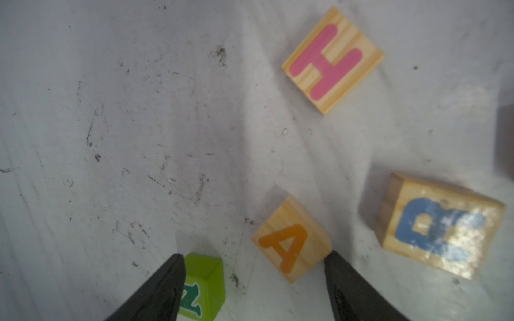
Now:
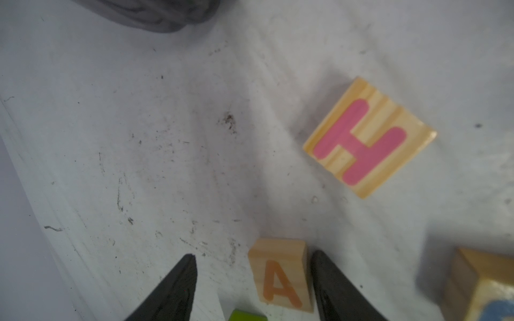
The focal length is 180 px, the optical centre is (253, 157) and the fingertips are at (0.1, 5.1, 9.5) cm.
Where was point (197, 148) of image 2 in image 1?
[186, 79]
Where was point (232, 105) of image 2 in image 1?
[226, 39]
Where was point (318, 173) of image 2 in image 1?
[291, 106]
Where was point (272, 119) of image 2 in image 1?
[259, 54]
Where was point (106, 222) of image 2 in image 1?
[69, 159]
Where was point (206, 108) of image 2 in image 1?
[201, 40]
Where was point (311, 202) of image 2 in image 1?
[281, 133]
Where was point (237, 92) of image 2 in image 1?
[232, 27]
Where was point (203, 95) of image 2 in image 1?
[200, 27]
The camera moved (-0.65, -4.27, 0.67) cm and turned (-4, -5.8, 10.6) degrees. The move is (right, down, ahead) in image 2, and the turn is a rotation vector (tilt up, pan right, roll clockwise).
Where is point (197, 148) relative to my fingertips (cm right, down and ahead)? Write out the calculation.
Match in image 1: (186, 79)
Lens distortion: small
With the camera's turn undone = (186, 79) rotated by (4, 5.8, -10.6) degrees = (190, 79)
Shift in y = 79 − 148 = -69 px
Pixels from centre = 79 − 157 = -78 px
Depth = (focal length × move down − pixels from centre × move ahead) / shift = (180 × (-4.27) − (-78) × 0.67) / (-69) = (-768.6 − (-52.26)) / (-69) = -716.34 / (-69) = 10.4 cm
Right of the camera = (x − centre x) × depth / focal length = (197 − 253) × 10.4 / 180 = -3.2 cm
Down from the camera = (y − centre y) × depth / focal length = (148 − 157) × 10.4 / 180 = -0.5 cm
Offset = (right, down, depth) − fingertips = (-3.2, -0.5, 10.4) − (0.1, 5.1, 9.5) = (-3.3, -5.6, 0.9) cm
Would closing now pinch that exact spot? no
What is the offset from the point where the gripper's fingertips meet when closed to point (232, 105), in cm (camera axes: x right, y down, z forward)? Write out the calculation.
Match in image 1: (226, 39)
Lens distortion: small
With the camera's turn undone = (226, 39) rotated by (4, 5.8, -10.6) degrees = (220, 28)
Shift in y = 28 − 105 = -77 px
Pixels from centre = 28 − 157 = -129 px
Depth = (focal length × move down − pixels from centre × move ahead) / shift = (180 × (-4.27) − (-129) × 0.67) / (-77) = (-768.6 − (-86.43)) / (-77) = -682.17 / (-77) = 8.9 cm
Right of the camera ≈ -1.0 cm
Down from the camera ≈ -2.4 cm
Offset = (right, down, depth) − fingertips = (-1.0, -2.4, 8.9) − (0.1, 5.1, 9.5) = (-1.1, -7.5, -0.6) cm
Would closing now pinch that exact spot? no
